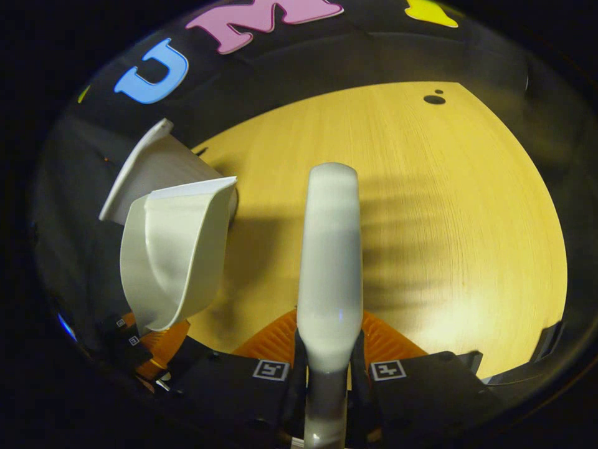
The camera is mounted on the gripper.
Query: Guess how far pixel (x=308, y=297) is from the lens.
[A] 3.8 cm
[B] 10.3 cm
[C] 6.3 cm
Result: B
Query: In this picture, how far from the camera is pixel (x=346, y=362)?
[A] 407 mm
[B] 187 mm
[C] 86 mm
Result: C
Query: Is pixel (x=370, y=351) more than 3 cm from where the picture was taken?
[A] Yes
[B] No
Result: A
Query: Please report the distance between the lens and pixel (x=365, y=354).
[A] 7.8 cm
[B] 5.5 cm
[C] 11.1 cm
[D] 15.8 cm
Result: A
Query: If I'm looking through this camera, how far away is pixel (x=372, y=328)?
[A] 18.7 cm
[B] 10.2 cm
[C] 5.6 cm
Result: B
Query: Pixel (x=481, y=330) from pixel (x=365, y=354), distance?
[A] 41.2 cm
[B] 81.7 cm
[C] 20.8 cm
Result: C
